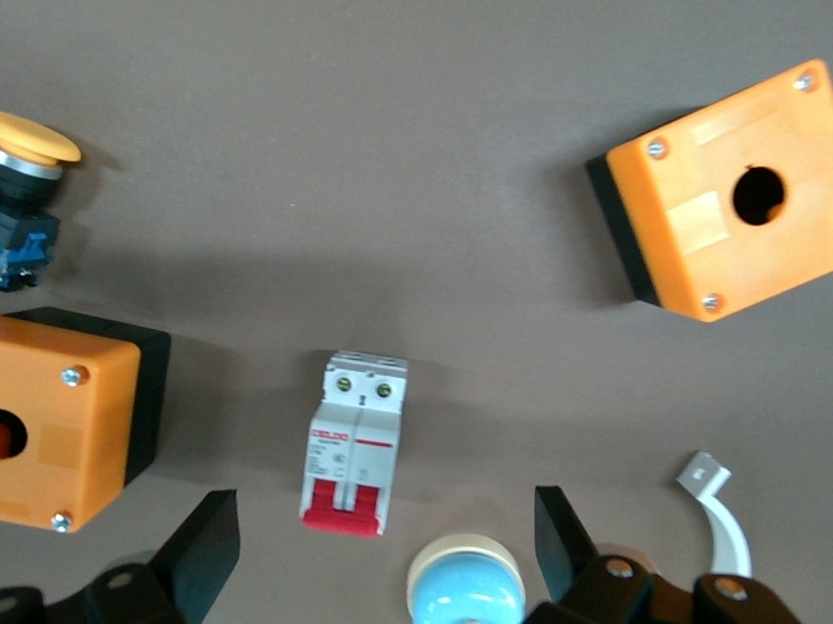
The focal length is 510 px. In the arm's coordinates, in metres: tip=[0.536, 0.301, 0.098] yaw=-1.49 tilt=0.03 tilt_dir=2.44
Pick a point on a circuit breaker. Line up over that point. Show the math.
Circuit breaker: pixel (350, 445)
Where the gripper would land: (394, 447)
Gap right in the picture: about -0.017 m
Gap up in the picture: about 0.000 m
Picture right, in the arm's axes = (cos(yaw), sin(yaw)) = (cos(-1.49), sin(-1.49)) = (0.081, -0.997)
Picture up, in the arm's axes = (-sin(yaw), cos(yaw)) = (0.997, 0.081)
Move = gap right * picture right + gap up * picture up = -0.017 * (0.081, -0.997) + 0.000 * (0.997, 0.081) = (-0.001, 0.017) m
Goal = tip + move = (0.536, 0.301) + (-0.001, 0.017) = (0.535, 0.318) m
Length of the move = sqrt((-0.001)^2 + 0.017^2) = 0.017 m
Lined up already (within 0.02 m)? 0.017 < 0.02, so yes
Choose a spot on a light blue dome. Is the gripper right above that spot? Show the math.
Light blue dome: pixel (467, 580)
Where the gripper would land: (394, 447)
Gap right in the picture: about 0.034 m
Gap up in the picture: about -0.089 m
Picture right, in the arm's axes = (cos(yaw), sin(yaw)) = (cos(-1.49), sin(-1.49)) = (0.081, -0.997)
Picture up, in the arm's axes = (-sin(yaw), cos(yaw)) = (0.997, 0.081)
Move = gap right * picture right + gap up * picture up = 0.034 * (0.081, -0.997) + (-0.089) * (0.997, 0.081) = (-0.086, -0.041) m
Goal = tip + move = (0.536, 0.301) + (-0.086, -0.041) = (0.450, 0.260) m
Length of the move = sqrt((-0.086)^2 + (-0.041)^2) = 0.095 m
Lined up (within 0.02 m)? 0.095 >= 0.02, so no
